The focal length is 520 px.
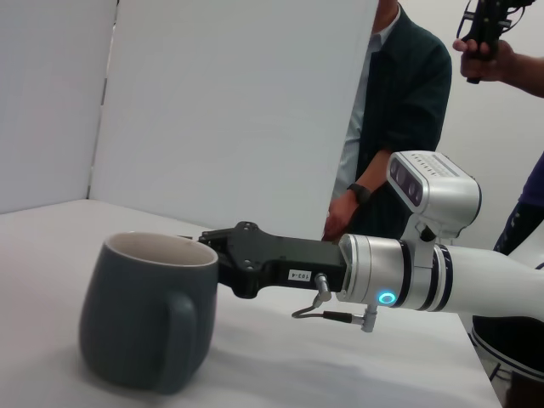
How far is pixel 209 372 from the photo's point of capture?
38.1cm

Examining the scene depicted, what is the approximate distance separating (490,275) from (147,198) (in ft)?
1.913

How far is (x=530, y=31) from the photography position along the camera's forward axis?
5.769 feet

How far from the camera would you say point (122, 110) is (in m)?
0.850

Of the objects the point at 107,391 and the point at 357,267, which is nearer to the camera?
the point at 107,391

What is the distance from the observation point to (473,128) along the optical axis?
6.282 feet

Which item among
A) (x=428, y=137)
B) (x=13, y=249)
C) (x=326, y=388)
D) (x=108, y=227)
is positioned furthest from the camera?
(x=428, y=137)

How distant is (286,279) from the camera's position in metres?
0.414

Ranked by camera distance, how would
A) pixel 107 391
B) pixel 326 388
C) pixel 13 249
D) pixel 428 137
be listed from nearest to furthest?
pixel 107 391
pixel 326 388
pixel 13 249
pixel 428 137

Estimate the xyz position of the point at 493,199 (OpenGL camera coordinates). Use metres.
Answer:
(0.838, 0.025, -1.928)

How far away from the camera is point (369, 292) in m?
0.412

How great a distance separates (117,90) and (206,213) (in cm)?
24.9

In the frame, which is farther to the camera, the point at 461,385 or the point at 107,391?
the point at 461,385

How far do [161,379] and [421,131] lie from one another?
121.6 cm

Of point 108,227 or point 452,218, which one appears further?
point 108,227

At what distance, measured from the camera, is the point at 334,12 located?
2.489 feet

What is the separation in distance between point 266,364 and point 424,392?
129 millimetres

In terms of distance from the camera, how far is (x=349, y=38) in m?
0.758

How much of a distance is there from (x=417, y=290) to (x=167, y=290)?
0.645 feet

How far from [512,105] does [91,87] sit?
1.585 m

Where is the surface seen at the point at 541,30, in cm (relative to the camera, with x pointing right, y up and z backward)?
(92.1, 59.2, -175.1)

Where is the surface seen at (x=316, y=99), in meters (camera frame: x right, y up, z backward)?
(0.075, 0.161, -0.778)

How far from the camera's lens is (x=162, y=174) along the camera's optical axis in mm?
846
